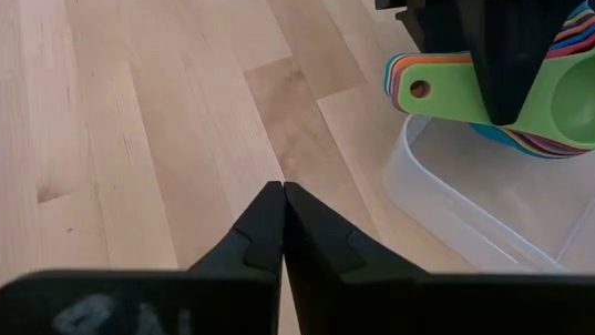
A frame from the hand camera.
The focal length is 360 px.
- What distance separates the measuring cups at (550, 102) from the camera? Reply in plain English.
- Depth: 7.3 in.
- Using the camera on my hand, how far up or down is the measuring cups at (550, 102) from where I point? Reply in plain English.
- Estimate: 0.4 in up.
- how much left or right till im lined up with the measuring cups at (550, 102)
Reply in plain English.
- Roughly 5.7 in to the right for the measuring cups at (550, 102).
